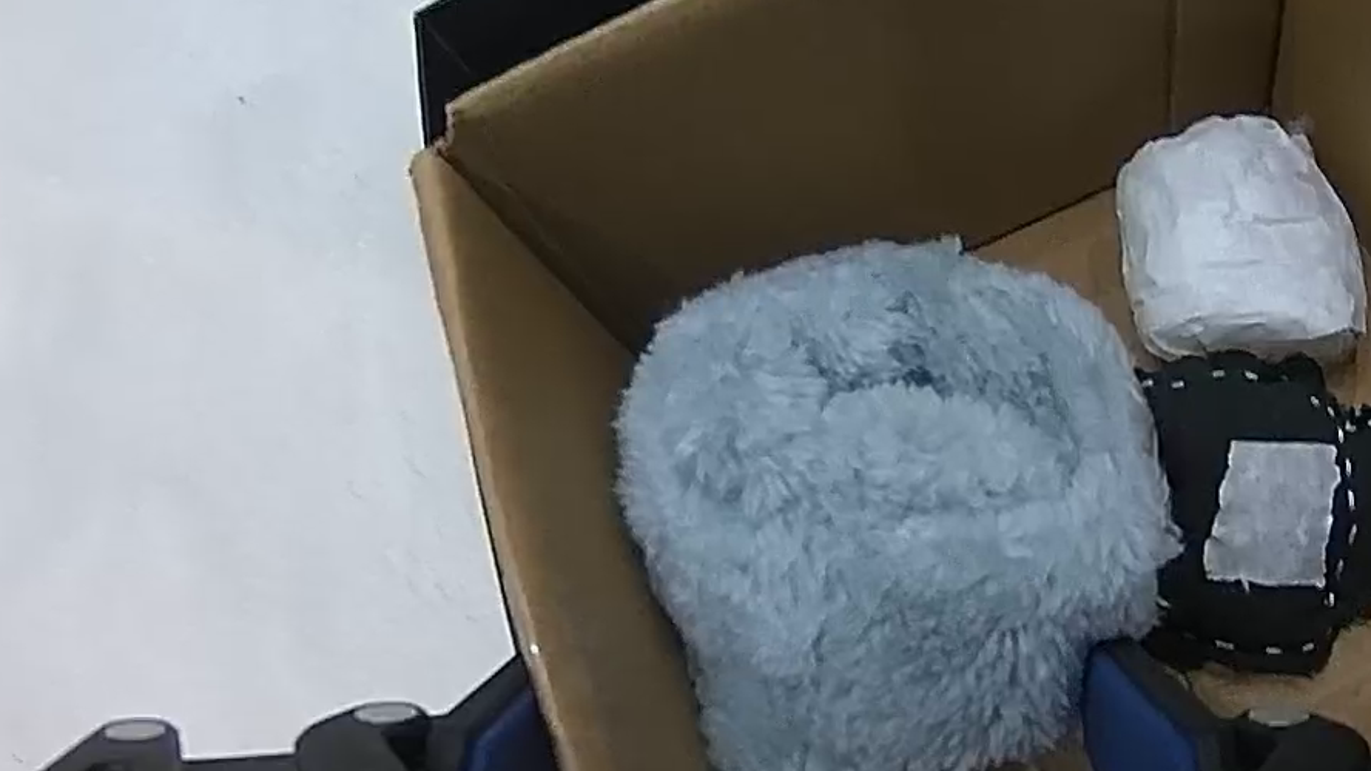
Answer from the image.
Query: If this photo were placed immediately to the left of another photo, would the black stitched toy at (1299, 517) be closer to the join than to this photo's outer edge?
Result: yes
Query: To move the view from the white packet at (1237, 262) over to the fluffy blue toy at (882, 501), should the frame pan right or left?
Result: left
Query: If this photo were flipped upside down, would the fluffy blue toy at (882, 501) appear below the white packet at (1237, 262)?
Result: no
